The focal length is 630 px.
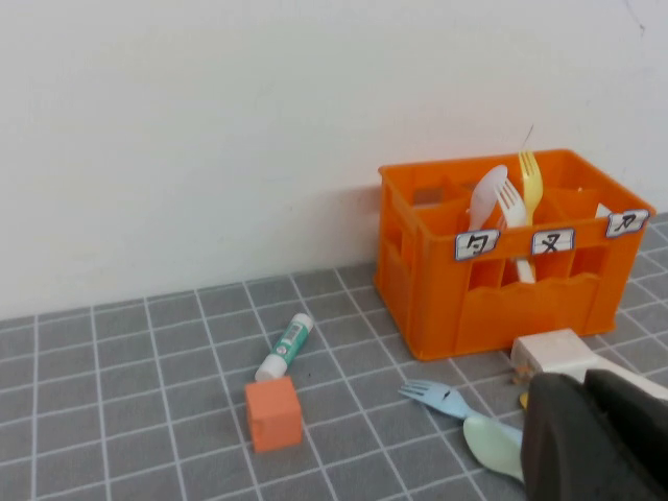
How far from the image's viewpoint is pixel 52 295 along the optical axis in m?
0.629

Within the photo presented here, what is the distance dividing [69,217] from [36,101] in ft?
0.367

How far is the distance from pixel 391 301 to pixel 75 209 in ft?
1.019

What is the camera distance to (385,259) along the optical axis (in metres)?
0.621

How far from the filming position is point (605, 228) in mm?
524

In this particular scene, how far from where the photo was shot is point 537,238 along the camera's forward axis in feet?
1.676

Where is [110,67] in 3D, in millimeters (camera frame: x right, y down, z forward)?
(-183, -160, 529)

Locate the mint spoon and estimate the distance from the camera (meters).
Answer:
[491,444], 0.482 meters

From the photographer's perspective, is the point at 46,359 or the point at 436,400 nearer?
the point at 436,400

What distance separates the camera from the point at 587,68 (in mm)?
661

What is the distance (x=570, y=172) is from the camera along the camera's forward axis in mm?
645

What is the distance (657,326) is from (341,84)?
1.258 feet

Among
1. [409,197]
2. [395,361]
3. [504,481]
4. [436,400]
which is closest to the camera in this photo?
[504,481]

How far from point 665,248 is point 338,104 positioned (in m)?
0.426

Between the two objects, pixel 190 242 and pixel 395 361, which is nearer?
pixel 395 361

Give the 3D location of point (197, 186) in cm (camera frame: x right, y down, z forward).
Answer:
(-12.8, -7.1, 60.9)

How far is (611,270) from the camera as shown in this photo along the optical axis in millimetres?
561

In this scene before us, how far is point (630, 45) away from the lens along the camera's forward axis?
2.166ft
